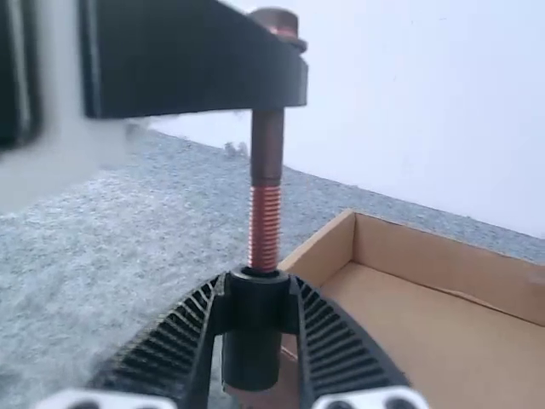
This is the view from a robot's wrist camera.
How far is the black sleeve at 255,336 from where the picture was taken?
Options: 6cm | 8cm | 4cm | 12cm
12cm
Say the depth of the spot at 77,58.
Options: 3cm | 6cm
6cm
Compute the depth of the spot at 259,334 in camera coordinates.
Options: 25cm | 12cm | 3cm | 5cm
12cm
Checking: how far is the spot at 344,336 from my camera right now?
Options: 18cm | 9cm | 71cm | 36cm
9cm
